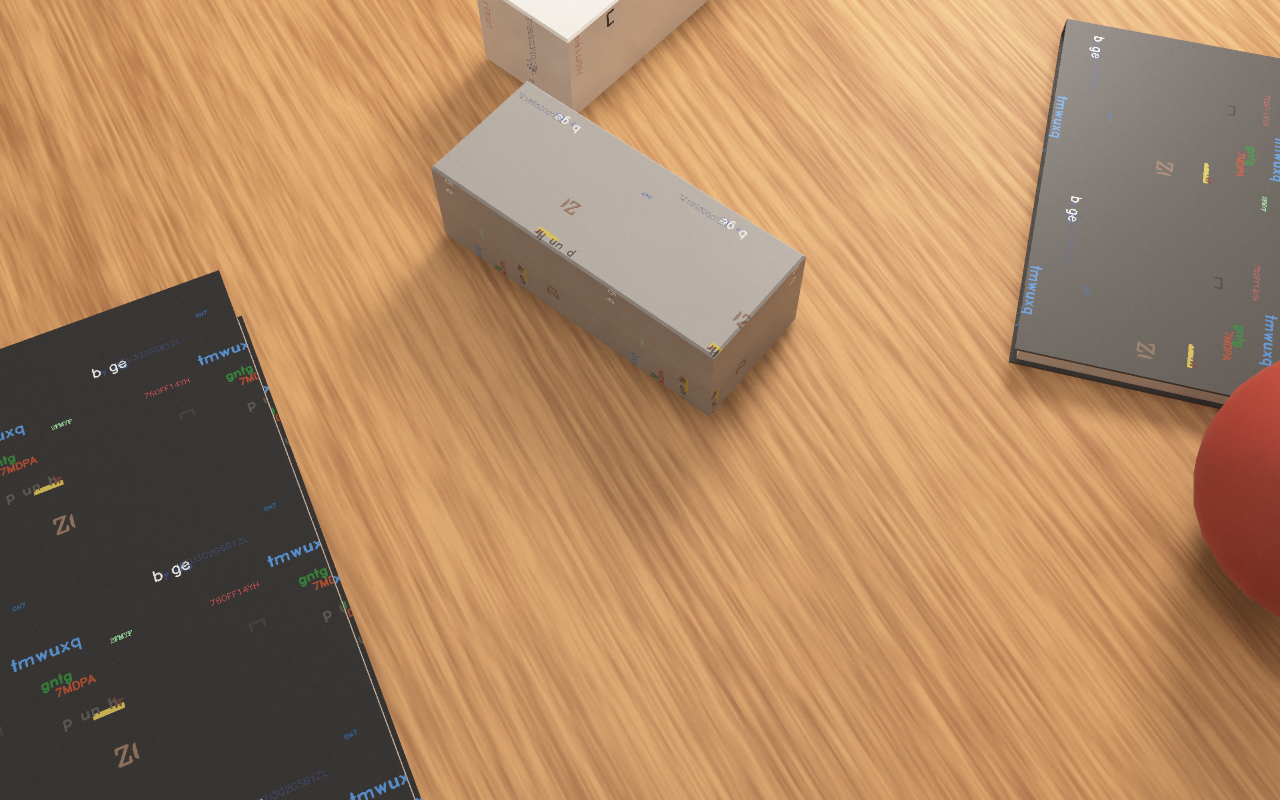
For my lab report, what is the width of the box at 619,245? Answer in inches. 2.3
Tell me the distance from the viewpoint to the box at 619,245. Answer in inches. 16.4
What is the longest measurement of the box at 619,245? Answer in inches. 4.7
